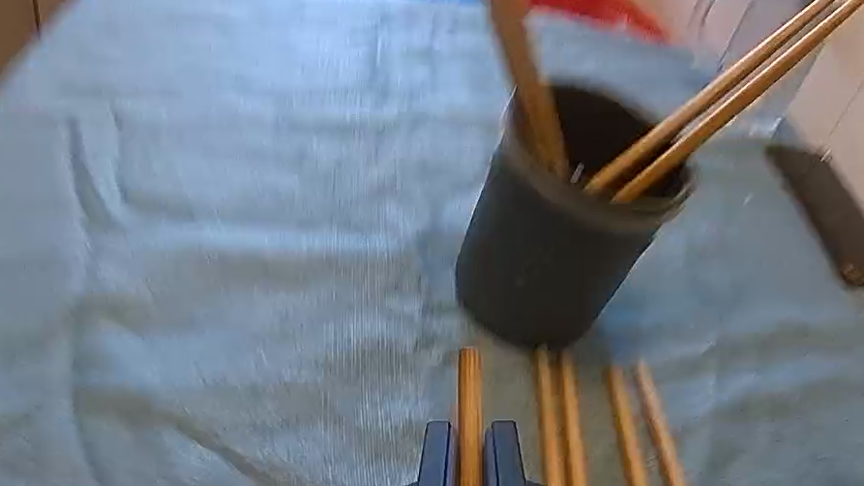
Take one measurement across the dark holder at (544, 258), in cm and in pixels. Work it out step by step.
Physical size ≈ 12.1 cm
Opposite edges: (472, 317), (631, 109)
Size in pixels = √((631 − 472)² + (317 − 109)²) = 262 px
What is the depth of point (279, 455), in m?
0.217
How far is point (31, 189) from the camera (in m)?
0.265
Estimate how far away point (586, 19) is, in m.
0.932
